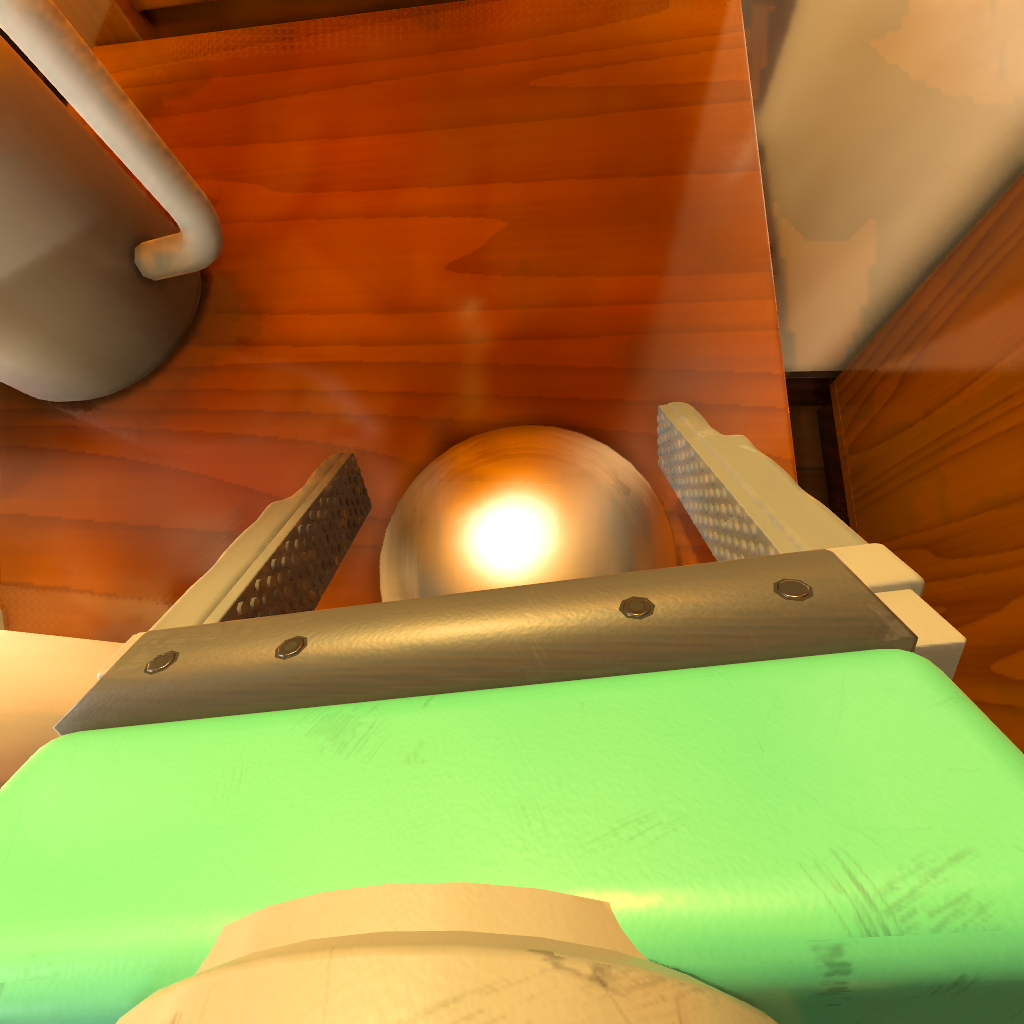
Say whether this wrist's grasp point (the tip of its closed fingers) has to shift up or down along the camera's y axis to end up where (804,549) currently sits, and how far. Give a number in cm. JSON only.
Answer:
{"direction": "down", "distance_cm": 2.7}

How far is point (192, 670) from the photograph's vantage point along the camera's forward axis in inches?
2.84

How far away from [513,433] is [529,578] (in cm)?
6.1

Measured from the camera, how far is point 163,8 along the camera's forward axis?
34.8cm

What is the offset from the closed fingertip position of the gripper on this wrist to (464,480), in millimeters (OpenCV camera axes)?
(-17, 7, 9)

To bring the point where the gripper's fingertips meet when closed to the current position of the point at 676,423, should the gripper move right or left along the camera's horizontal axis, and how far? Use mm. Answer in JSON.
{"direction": "right", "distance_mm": 54}

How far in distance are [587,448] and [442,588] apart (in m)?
0.078

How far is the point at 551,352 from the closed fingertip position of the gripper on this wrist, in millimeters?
77

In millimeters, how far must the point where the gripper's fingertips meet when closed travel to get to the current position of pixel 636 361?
87

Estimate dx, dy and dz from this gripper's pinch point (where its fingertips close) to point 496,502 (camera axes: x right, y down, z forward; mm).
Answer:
(-4, 16, 5)

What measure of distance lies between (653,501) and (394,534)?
101mm

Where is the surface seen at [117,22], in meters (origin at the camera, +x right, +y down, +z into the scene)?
(-0.272, -0.337, 0.341)

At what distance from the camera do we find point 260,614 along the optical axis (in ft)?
0.378

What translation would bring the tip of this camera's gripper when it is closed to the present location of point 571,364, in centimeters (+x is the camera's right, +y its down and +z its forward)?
(3.0, -4.9, 4.6)

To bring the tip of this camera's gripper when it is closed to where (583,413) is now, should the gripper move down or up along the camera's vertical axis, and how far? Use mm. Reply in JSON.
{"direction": "up", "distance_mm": 24}

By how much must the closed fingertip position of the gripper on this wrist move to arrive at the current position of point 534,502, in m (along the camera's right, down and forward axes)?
(0.010, 0.016, 0.003)

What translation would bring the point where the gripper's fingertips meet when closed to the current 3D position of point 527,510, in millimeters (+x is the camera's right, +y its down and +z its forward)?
(8, 19, 2)

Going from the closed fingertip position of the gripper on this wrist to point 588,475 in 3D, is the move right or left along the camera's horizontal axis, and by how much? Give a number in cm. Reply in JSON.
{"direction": "right", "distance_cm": 3.1}

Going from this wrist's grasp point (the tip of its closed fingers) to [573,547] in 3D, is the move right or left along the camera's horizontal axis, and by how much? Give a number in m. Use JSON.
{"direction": "right", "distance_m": 0.024}

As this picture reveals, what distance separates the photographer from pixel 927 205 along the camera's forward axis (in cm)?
49.5
